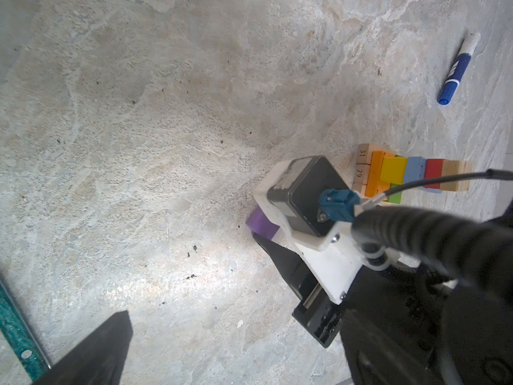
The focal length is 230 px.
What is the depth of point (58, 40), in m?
0.162
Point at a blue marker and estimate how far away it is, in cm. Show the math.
Position in the image: (456, 70)
Edges: (441, 104), (475, 33)
Size in pixels = √((475 − 441)² + (104 − 33)²) = 79 px
Physical size ≈ 12.9 cm
Depth = focal length × physical size ÷ size in pixels = 230 × 12.9 ÷ 79 = 37.6 cm
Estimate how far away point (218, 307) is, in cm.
24.7
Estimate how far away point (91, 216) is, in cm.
18.4
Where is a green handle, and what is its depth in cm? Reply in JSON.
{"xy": [6, 323], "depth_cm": 15.9}
